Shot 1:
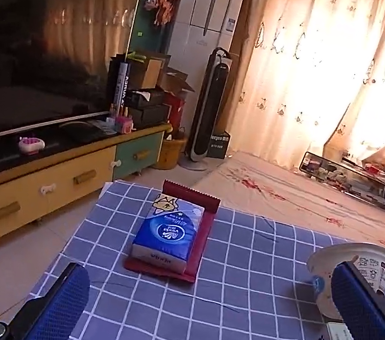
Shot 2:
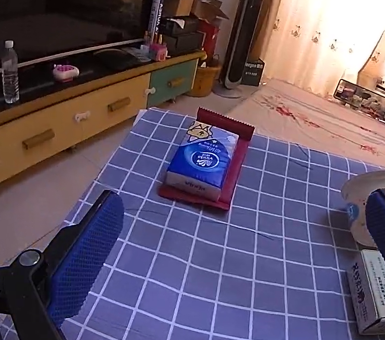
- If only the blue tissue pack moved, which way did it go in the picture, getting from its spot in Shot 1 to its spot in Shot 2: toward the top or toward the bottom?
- Toward the top.
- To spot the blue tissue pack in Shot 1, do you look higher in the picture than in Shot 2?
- No.
